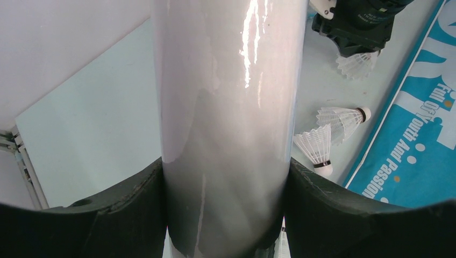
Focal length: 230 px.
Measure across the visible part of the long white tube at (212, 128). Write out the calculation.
Real size ≈ 5.6 cm
Opposite edges: (161, 128), (292, 128)
Size in the image = 292 − 161 = 131 px
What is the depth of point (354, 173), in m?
0.35
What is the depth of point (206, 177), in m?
0.09
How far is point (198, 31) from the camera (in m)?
0.08
